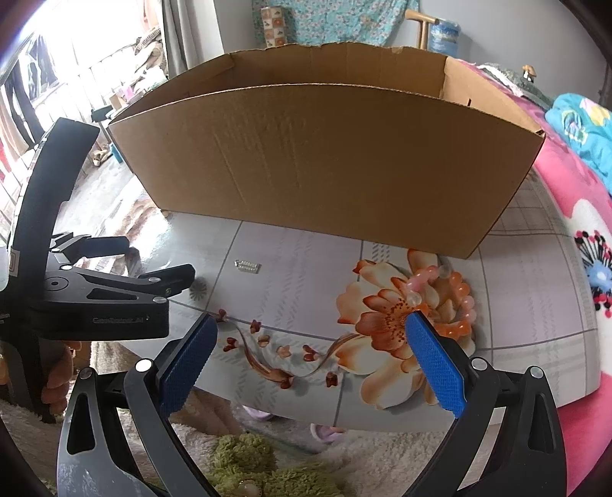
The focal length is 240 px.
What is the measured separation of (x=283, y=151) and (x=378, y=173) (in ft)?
0.166

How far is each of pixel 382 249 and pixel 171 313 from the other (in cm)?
16.1

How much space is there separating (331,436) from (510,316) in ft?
1.612

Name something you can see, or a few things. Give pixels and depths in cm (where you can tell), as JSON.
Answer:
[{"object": "green plush", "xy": [245, 466]}, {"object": "pink blanket", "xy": [564, 181]}, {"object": "open cardboard box", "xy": [325, 161], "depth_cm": 11.4}]

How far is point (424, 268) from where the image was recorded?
151 millimetres

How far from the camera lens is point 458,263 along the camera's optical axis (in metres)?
0.151

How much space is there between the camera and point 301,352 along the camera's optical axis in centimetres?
12.8

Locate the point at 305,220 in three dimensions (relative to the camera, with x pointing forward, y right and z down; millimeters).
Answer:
(166, -5, -22)

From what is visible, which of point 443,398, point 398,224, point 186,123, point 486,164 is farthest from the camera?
point 398,224

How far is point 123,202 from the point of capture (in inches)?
8.85

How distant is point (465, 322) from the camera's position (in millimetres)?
121

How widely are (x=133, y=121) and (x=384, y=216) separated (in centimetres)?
18.7

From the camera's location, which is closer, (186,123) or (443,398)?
(443,398)

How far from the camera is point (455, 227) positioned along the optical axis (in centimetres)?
12.8

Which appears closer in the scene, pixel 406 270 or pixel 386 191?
pixel 386 191

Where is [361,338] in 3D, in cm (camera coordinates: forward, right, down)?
(13.0, 2.9, 5.1)

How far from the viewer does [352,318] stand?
5.42 inches

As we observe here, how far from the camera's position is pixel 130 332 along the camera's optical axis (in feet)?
0.284
